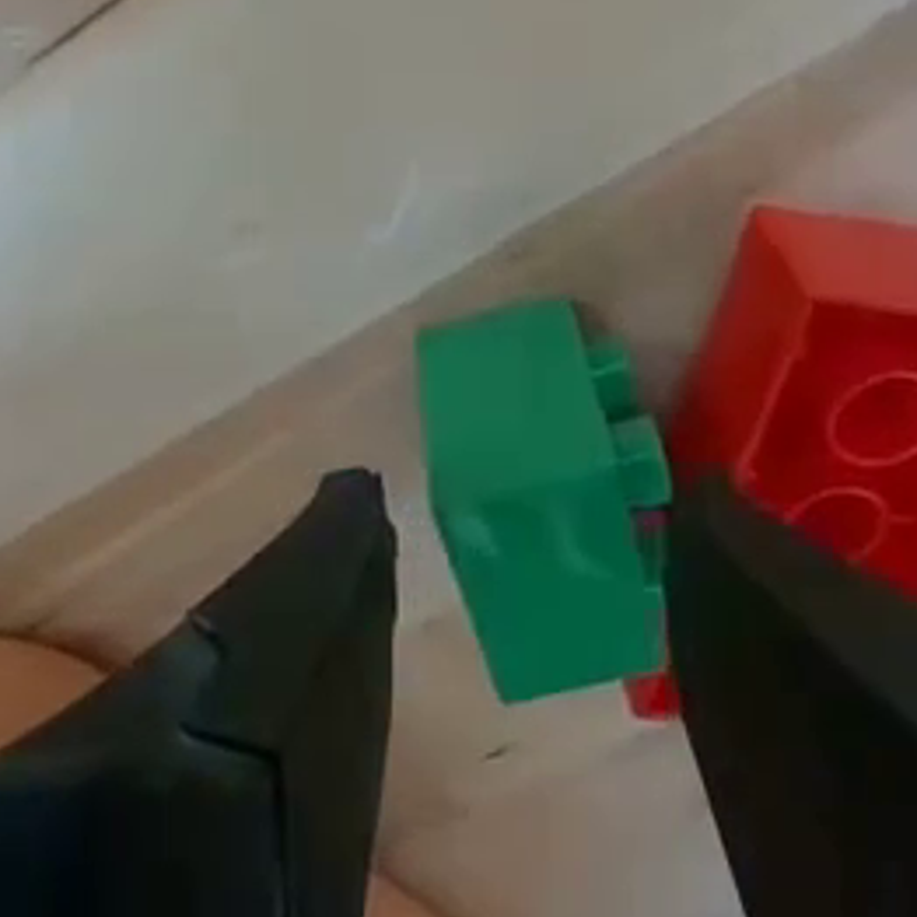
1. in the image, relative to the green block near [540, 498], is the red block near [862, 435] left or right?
right
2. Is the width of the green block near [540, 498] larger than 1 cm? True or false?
true
